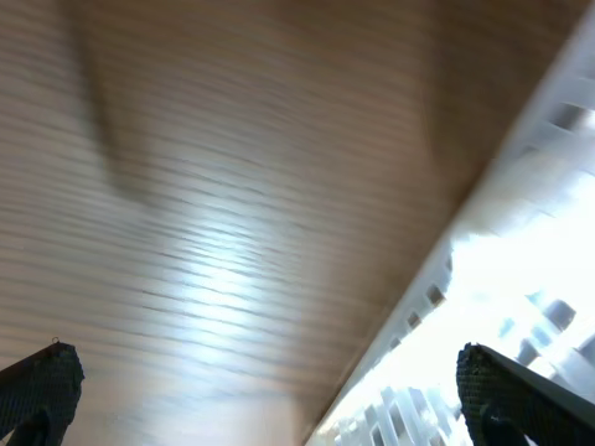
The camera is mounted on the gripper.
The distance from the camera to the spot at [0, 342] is 14.6 cm.
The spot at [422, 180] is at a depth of 14.1 cm.
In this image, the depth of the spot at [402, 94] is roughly 12.5 cm.
